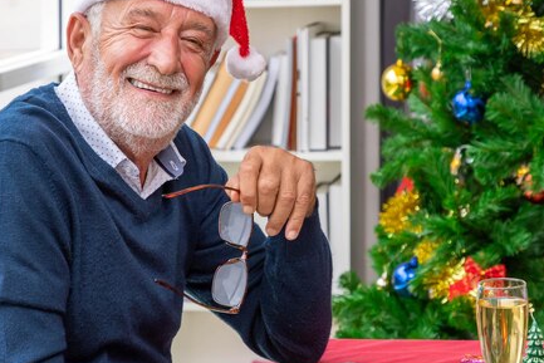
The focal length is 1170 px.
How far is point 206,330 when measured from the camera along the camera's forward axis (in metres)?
3.32

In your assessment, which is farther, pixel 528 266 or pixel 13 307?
pixel 528 266

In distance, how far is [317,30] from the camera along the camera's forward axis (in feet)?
10.2

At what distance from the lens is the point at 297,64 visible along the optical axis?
3.04 meters

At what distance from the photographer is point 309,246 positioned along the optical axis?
1601 mm

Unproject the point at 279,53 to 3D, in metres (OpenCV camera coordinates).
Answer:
(0.02, -0.34, 3.08)

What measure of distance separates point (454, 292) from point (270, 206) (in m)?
1.05

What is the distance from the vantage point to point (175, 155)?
1.66 meters

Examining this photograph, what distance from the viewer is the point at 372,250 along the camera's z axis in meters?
2.62

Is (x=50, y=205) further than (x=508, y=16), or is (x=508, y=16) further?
(x=508, y=16)

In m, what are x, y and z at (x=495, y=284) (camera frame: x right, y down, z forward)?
(0.23, 0.11, 1.22)

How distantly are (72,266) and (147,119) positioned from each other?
0.27 m

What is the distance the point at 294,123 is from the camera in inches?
121

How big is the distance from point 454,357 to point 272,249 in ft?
0.94

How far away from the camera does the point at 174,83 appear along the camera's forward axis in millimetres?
1578

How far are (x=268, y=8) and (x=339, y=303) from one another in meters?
0.96

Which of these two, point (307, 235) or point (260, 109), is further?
point (260, 109)

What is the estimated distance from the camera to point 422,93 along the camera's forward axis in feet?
8.34

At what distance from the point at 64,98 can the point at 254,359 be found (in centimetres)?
188

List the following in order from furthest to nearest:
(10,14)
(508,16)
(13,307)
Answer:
(10,14)
(508,16)
(13,307)

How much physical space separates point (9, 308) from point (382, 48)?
2068 millimetres

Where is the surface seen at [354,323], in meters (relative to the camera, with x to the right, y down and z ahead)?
(0.18, 0.31, 2.58)

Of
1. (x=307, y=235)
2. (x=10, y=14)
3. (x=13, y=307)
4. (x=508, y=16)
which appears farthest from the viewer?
(x=10, y=14)
